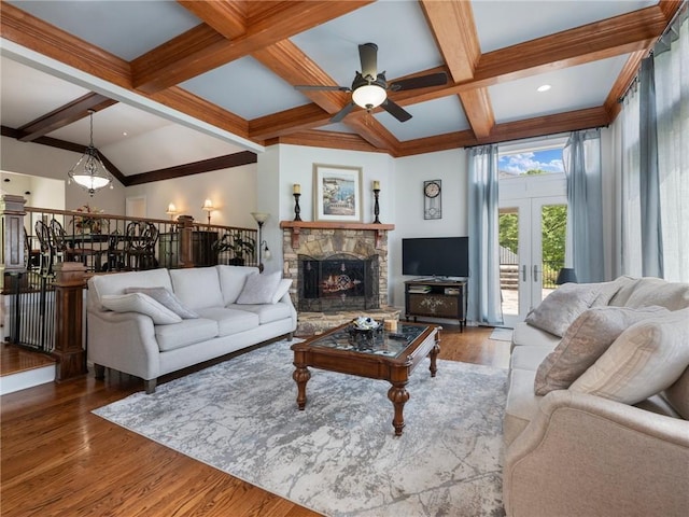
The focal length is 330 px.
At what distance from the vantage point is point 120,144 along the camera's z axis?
7.48 meters

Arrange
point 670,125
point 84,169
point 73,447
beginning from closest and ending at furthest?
point 73,447 < point 670,125 < point 84,169

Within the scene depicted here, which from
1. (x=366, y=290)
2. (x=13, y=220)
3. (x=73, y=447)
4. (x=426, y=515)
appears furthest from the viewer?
(x=366, y=290)

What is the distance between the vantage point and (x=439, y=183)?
5672 millimetres

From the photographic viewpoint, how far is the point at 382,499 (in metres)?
1.61

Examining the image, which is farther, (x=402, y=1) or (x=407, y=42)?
(x=407, y=42)

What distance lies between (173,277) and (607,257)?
557 centimetres

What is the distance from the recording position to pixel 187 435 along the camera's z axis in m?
2.19

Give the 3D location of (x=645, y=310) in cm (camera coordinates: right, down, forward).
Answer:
(139, 24, 153)

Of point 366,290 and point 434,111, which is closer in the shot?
point 434,111

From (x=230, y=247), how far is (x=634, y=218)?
5524mm

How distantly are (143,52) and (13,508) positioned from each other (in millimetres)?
3680

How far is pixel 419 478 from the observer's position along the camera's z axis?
1.75m

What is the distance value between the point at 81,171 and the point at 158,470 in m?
8.19

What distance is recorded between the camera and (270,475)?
70.9 inches

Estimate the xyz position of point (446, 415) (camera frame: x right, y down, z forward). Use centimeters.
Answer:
(75, 115, 243)

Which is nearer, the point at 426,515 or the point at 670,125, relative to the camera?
the point at 426,515

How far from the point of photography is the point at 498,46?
3.21 m

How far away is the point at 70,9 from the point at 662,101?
15.8 feet

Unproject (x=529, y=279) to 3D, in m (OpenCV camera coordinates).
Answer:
(2.84, 0.32, 5.10)

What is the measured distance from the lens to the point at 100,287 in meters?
3.17

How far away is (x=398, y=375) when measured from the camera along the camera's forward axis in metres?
2.19

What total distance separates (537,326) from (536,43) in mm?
2623
